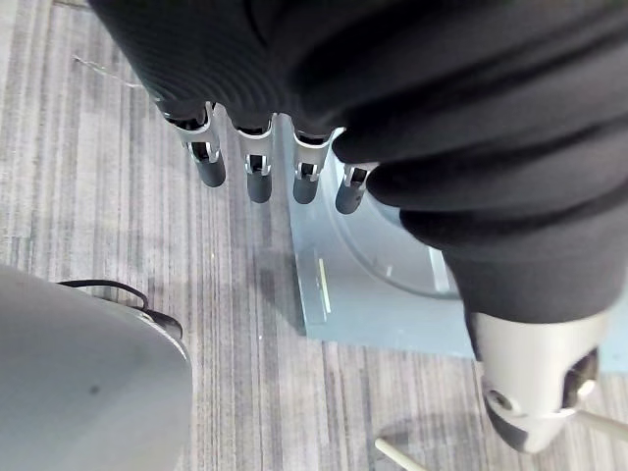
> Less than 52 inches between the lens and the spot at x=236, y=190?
yes
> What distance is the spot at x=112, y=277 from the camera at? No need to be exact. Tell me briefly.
Close to 21 inches.
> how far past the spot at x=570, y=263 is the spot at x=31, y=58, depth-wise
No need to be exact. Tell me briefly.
The gap is 19 inches.
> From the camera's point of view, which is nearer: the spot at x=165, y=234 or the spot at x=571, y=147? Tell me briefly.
The spot at x=571, y=147 is the nearer one.
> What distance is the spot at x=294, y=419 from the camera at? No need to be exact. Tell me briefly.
I'd say 23 inches.
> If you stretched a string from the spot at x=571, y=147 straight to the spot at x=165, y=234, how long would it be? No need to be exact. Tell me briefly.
Close to 24 inches.
